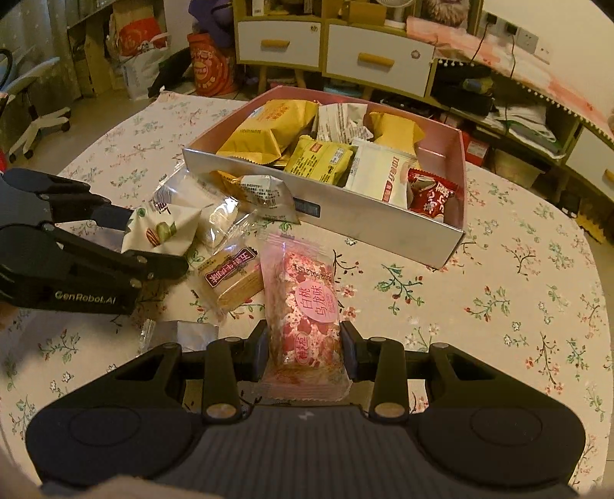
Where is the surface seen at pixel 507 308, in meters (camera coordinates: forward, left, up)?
(0.199, -0.175, -0.041)

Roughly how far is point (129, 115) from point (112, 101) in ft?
1.660

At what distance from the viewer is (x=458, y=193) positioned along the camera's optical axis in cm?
22.7

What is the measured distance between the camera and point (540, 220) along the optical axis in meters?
0.272

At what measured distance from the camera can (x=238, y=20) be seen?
0.817 metres

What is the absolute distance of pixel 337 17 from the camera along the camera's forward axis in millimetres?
745

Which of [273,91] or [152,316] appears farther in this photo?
[273,91]

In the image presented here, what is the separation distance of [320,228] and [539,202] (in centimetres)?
32.8

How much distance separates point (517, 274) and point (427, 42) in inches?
33.04

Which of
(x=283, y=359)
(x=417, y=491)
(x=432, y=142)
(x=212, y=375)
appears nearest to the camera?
(x=417, y=491)

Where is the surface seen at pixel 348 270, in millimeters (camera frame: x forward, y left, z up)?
(216, -33, -7)

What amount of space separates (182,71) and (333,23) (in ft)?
3.471

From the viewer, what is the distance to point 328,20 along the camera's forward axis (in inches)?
28.40

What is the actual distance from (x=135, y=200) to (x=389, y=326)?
0.277m

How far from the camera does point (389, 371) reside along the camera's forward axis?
7.3 cm

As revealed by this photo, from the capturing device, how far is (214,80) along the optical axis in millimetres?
1147

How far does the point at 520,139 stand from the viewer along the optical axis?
2.227 feet

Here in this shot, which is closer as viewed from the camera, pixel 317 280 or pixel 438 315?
pixel 317 280

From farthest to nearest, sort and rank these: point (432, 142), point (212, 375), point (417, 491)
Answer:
point (432, 142), point (212, 375), point (417, 491)

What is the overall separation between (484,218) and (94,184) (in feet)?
1.556

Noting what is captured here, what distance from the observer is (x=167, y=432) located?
0.045m

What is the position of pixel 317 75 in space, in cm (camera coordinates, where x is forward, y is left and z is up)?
(95.7, -5.0, 73.5)

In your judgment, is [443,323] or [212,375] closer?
[212,375]
